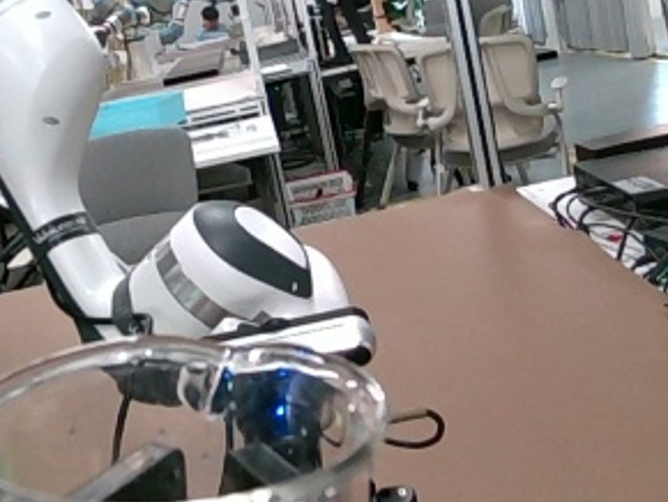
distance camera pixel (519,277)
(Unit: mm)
1200
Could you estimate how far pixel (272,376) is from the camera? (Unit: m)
0.143
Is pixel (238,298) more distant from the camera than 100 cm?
no
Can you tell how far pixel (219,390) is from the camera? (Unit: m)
0.145
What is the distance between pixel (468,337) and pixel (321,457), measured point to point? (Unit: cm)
93.6
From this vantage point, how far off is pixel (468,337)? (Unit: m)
1.059
